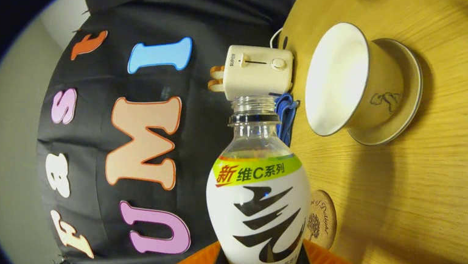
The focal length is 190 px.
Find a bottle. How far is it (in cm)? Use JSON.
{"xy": [256, 181], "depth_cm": 9.0}
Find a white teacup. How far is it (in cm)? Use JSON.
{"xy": [367, 97], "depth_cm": 7.7}
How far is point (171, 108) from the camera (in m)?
0.65
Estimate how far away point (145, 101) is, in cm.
63.1
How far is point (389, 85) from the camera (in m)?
0.08
